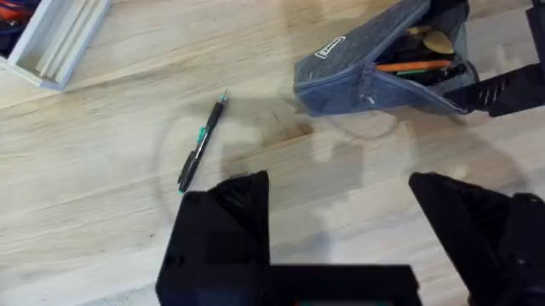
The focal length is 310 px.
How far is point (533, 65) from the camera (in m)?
0.28
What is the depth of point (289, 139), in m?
0.42
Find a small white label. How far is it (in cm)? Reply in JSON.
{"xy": [322, 53], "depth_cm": 37.9}
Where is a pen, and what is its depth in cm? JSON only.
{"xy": [196, 155], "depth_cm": 40.8}
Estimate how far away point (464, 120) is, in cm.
43.8
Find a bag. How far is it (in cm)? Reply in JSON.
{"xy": [341, 86], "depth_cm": 34.8}
